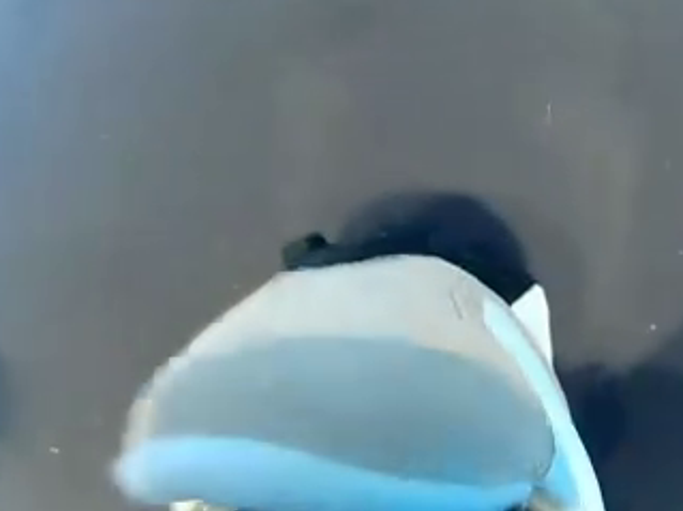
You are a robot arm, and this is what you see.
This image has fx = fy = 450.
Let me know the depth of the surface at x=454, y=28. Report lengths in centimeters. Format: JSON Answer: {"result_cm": 15.9}
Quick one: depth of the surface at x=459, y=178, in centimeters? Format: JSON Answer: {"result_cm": 15.3}
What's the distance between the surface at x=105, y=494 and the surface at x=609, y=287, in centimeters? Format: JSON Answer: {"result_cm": 24.2}
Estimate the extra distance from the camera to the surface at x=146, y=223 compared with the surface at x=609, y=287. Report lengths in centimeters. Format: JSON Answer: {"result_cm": 5.2}
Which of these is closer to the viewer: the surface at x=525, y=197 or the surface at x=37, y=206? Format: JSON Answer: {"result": "surface at x=525, y=197"}
